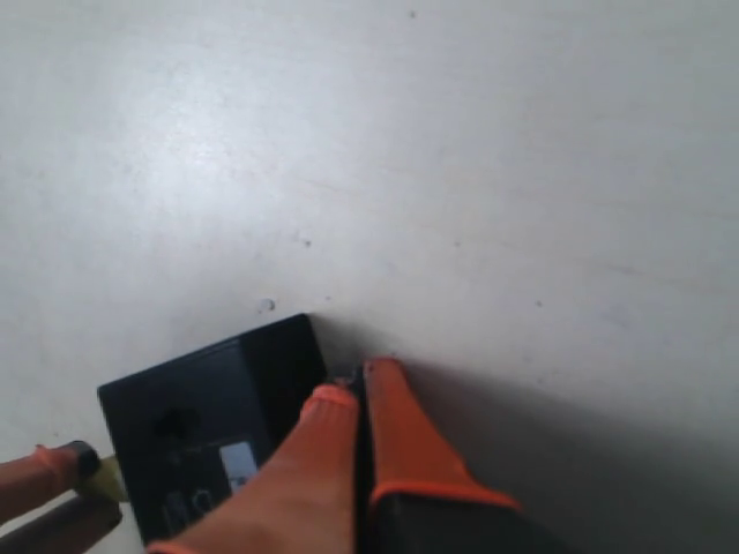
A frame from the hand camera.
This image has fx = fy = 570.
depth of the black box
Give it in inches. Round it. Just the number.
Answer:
5
